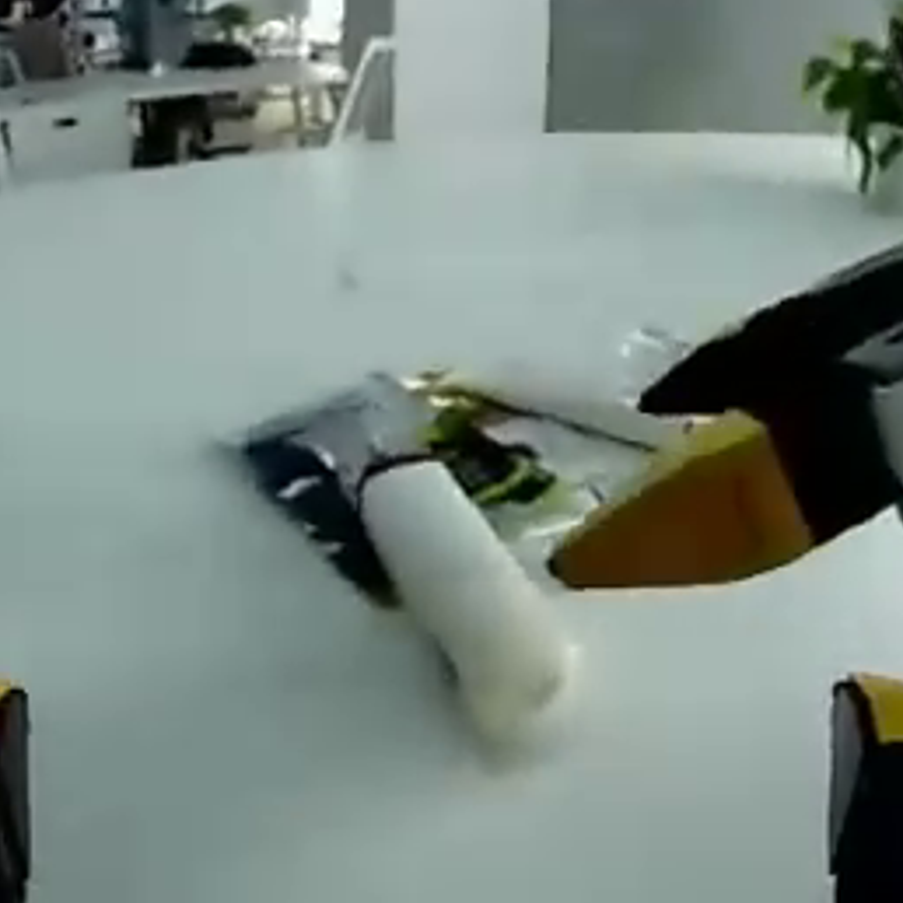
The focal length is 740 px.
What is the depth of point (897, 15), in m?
0.14
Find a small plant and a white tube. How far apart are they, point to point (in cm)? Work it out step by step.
Small plant: at (855, 78), depth: about 94.0 cm
White tube: at (460, 582), depth: about 25.9 cm
Offset in the image plane: about 81.1 cm
Depth offset = 94.0 - 25.9 = 68.1 cm
Total distance = sqrt(offset in the image plane^2 + depth offset^2) = sqrt(81.1^2 + 68.1^2) = 105.9 cm
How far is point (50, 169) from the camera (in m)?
2.09
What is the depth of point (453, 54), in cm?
287.8
